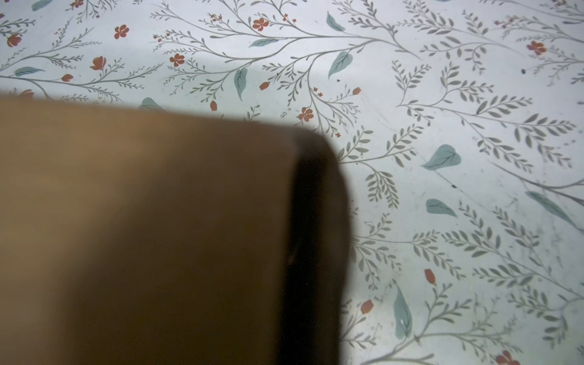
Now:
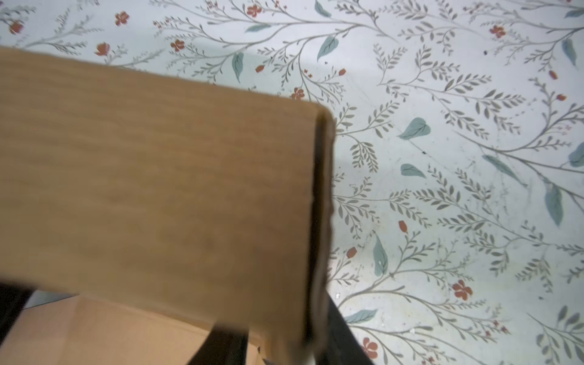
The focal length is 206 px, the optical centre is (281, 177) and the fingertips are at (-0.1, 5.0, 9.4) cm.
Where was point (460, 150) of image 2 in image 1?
[498, 185]
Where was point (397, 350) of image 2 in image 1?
out of view
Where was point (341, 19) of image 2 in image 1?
[355, 34]
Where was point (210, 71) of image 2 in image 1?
[210, 87]
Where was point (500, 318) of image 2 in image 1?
out of view
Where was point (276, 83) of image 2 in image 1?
[281, 101]
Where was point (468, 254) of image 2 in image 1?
[514, 317]
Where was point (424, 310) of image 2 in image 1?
out of view
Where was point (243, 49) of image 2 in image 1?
[247, 65]
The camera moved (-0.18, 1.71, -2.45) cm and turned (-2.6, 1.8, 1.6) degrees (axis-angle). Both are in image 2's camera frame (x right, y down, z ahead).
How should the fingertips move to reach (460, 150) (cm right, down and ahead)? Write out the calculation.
Match in image 1: (498, 185)
Lens distortion: small
Corrected for the turn = (498, 185) rotated by (2.6, -1.8, -1.6) degrees = (485, 170)
Disparity in x = 485 − 460 = 25 px
Pixels from centre = 485 − 281 = 204 px
Depth = (focal length × move right − pixels from centre × move ahead) ÷ disparity = (206 × (-0.18) − 204 × (-2.45)) ÷ 25 = (-37.08 − (-499.8)) ÷ 25 = 462.72 ÷ 25 = 18.5 cm
Right of the camera ≈ 16.2 cm
Down from the camera ≈ -2.3 cm
From the fingertips = (right, down, depth) − fingertips = (16.2, -2.3, 18.5) − (-0.1, 5.0, 9.4) = (16.3, -7.3, 9.1) cm
Between the fingers? no
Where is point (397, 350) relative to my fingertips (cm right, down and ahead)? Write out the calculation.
Match in image 1: out of view, so can't triangulate
Depth ≈ 16.0 cm
Right of the camera ≈ 9.1 cm
Down from the camera ≈ 12.6 cm
From the fingertips = (right, down, depth) − fingertips = (9.1, 12.6, 16.0) − (-0.1, 5.0, 9.4) = (9.2, 7.6, 6.6) cm
Between the fingers? no
